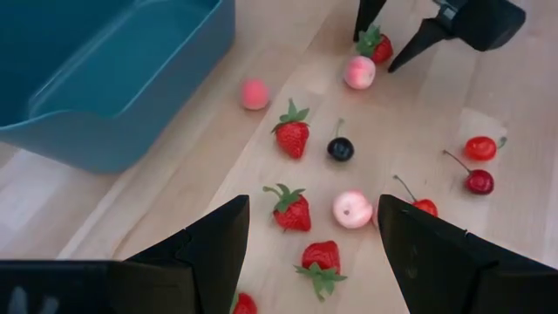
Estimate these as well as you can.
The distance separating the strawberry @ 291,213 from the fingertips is 5.0 inches.
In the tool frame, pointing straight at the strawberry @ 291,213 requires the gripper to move down.
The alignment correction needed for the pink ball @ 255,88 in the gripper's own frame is 1.5 inches left and 1.0 inches up.
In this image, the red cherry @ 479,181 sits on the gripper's right.
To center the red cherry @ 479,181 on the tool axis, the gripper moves 6.7 inches right and 2.0 inches down.
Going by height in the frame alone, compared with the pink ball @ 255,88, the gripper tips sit lower.
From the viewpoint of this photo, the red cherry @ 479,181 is 10.0 inches away.
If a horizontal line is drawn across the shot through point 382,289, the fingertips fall above it.
